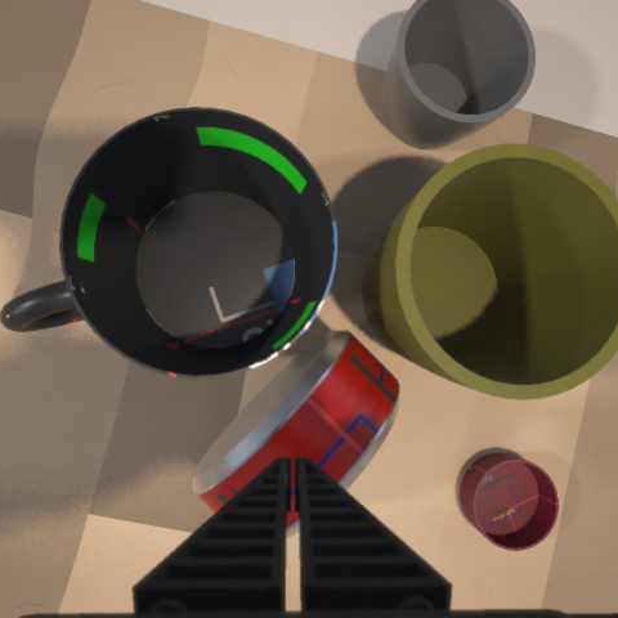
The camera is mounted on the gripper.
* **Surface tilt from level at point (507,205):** 85 degrees
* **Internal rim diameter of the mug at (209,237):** 8.9 centimeters
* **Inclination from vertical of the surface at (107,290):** 7 degrees
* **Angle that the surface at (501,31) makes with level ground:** 85 degrees
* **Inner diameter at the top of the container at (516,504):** 3.9 centimeters
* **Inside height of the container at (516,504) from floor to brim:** 1.4 centimeters
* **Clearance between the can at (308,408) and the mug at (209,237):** 1.0 centimeters
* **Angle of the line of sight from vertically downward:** 7 degrees
